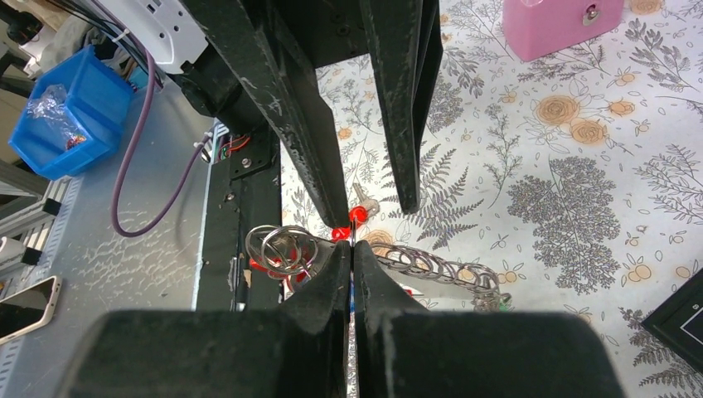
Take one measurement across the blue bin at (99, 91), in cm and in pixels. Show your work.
Real span: about 24.6 cm
Opposite edges: (26, 163), (118, 75)
Apparent span = sqrt((118 - 26)^2 + (163 - 75)^2) = 127 px
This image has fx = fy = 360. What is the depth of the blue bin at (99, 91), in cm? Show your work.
Depth = focal length * real span / apparent span = 360 * 24.6 / 127 = 69.7 cm
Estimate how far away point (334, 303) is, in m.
0.082
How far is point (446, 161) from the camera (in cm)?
39.6
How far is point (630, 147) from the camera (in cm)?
32.5
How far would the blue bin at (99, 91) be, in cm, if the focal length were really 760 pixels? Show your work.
Depth = focal length * real span / apparent span = 760 * 24.6 / 127 = 147.2 cm
